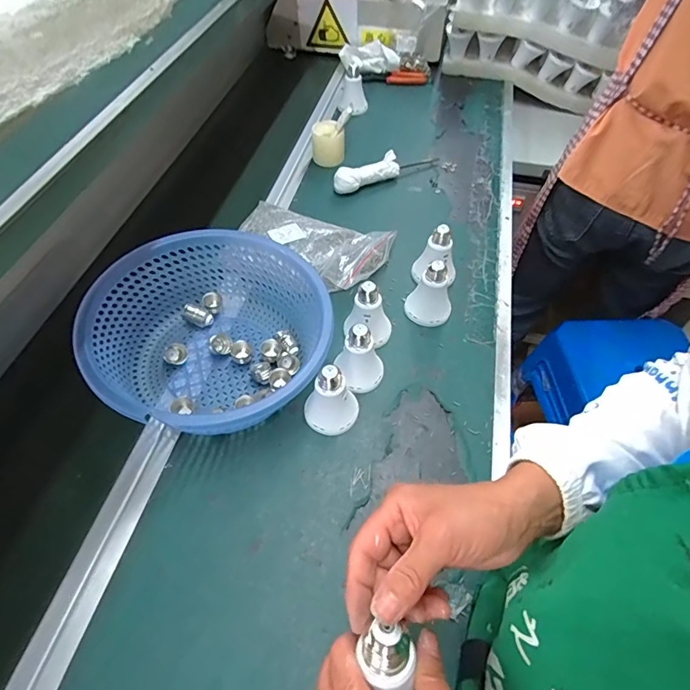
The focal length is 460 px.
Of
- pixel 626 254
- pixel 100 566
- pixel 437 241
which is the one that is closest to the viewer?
pixel 100 566

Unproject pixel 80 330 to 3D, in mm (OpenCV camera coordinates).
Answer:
(-286, -15, 493)

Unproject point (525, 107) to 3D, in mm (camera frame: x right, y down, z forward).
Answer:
(439, -577, 1105)

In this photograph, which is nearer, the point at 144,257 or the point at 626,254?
the point at 144,257

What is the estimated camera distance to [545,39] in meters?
1.026

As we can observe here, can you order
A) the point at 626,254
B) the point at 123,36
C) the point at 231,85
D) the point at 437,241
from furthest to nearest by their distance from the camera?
the point at 231,85 → the point at 626,254 → the point at 437,241 → the point at 123,36

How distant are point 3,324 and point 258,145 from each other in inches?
33.60

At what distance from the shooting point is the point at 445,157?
0.890 meters

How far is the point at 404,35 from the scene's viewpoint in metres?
1.088

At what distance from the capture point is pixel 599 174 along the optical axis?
75.7 centimetres

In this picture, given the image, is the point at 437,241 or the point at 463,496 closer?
the point at 463,496

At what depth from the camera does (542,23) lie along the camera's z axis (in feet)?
3.330

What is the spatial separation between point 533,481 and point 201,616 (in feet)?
1.132

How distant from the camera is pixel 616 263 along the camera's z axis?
2.886 ft

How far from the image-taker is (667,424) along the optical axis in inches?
12.36

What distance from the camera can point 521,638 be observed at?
0.242 metres

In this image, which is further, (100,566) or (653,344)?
(653,344)

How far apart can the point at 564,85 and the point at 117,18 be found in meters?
1.181

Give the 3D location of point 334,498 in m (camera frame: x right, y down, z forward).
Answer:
(-0.012, 0.168, 0.499)

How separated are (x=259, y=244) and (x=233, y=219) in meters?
0.844

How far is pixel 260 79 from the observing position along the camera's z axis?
47.96 inches

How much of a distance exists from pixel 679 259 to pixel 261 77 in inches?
42.36

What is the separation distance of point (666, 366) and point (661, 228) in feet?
1.761
